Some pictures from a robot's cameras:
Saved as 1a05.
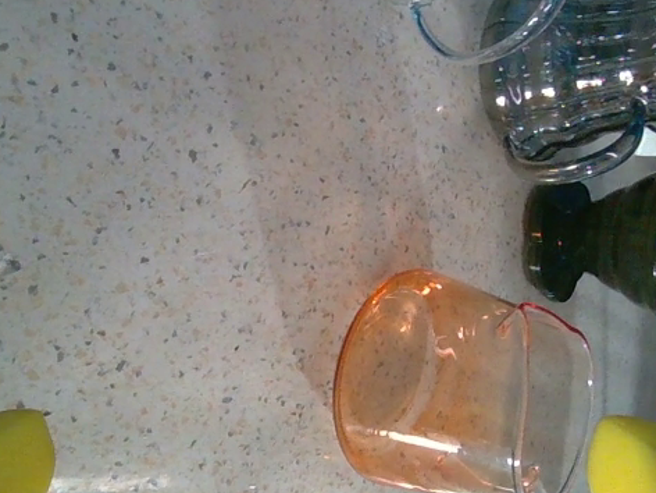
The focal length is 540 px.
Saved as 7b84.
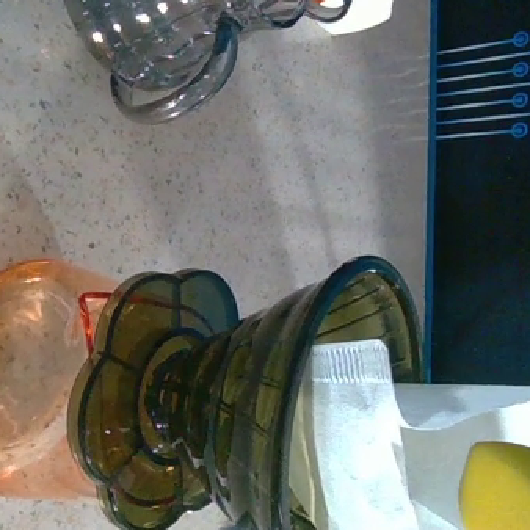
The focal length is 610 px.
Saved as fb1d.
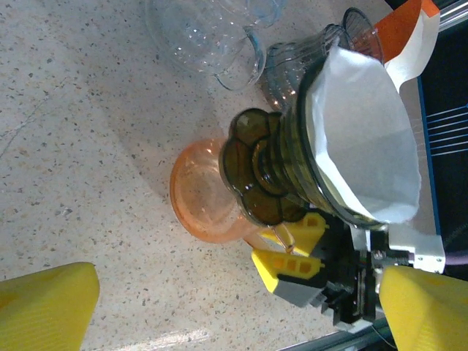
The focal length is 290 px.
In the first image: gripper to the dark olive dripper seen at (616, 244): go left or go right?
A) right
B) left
A

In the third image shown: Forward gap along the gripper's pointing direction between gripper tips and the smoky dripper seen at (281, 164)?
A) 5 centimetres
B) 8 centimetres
B

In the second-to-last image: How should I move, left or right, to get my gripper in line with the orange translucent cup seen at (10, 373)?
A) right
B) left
B

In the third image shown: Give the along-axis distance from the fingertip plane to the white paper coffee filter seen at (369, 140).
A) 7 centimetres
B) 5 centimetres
A

